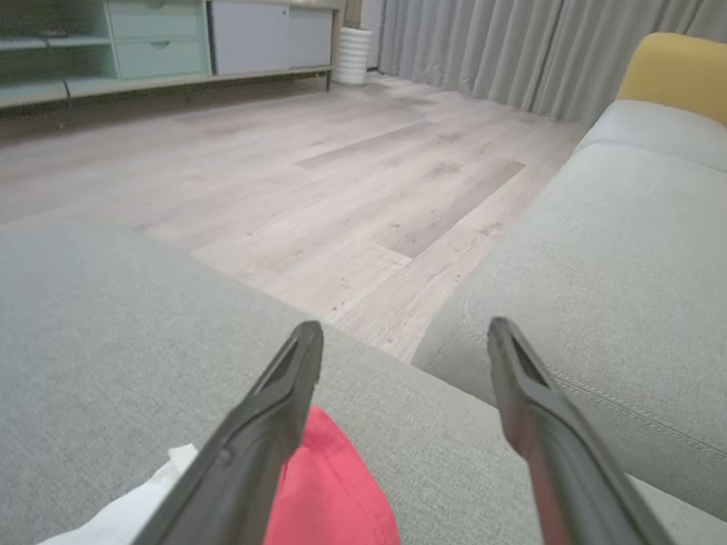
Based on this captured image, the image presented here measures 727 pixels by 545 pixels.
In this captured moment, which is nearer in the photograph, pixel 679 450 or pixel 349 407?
pixel 349 407

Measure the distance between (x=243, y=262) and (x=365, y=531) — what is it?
968 mm

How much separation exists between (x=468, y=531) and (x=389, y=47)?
4060 mm

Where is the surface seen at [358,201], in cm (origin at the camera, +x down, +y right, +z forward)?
(-25.1, -1.6, 149.3)

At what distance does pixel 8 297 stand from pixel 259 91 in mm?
2617

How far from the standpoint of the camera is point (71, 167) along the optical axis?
1495mm

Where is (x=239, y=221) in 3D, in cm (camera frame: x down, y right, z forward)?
(-15.2, -37.0, 129.5)

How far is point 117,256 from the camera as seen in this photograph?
0.442 m

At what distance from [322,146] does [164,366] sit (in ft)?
5.756

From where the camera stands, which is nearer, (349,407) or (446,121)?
(349,407)

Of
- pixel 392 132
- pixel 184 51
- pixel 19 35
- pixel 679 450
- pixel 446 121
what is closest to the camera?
pixel 679 450

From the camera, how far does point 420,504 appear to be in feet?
0.759

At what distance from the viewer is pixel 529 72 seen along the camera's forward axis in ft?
10.331

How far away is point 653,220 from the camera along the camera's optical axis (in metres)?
0.666

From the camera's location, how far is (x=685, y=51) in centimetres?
194.7

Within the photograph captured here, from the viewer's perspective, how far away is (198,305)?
1.265 ft

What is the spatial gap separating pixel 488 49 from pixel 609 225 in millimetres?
3157

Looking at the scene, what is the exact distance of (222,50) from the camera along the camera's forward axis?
2.118m

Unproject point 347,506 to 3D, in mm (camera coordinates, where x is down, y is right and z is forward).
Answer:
(126, -9, 216)

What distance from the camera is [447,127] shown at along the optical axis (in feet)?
8.181

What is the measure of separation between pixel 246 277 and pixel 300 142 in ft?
3.538

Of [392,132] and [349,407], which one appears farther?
[392,132]

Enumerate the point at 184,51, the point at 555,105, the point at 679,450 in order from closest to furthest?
the point at 679,450
the point at 184,51
the point at 555,105
